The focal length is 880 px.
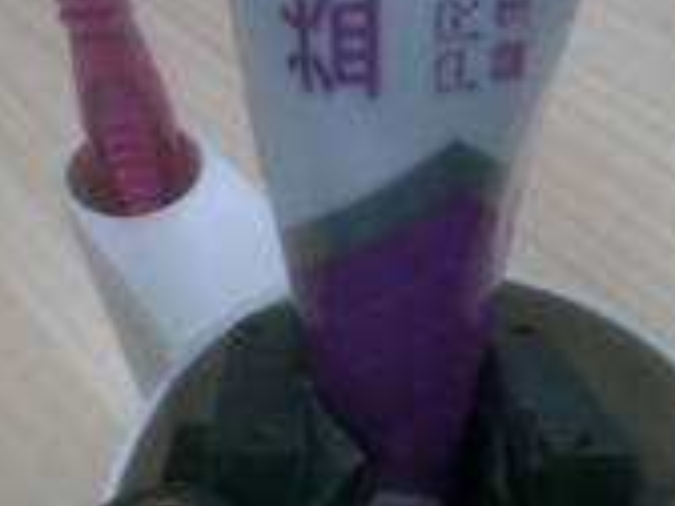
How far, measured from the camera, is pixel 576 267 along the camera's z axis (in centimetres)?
24.1

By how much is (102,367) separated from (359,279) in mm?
160

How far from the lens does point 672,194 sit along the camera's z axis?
259 millimetres

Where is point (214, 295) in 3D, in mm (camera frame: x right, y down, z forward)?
(-15, 5, 107)

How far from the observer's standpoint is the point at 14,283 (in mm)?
236

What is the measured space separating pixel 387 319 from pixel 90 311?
0.561ft

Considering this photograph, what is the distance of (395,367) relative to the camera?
3.01 inches

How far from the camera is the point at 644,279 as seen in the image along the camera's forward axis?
0.785ft

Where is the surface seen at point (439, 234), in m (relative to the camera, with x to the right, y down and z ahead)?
(0.008, -0.001, 0.072)

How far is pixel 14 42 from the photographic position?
30.2 centimetres

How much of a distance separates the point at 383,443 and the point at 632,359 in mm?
29

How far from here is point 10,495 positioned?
0.645 feet

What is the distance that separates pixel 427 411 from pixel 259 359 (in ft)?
0.057

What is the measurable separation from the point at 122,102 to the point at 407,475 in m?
0.063

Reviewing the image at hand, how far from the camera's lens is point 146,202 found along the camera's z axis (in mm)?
122

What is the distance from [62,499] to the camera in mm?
196

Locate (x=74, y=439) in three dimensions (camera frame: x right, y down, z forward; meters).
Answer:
(-0.064, 0.045, 0.206)

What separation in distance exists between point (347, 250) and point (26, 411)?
163mm
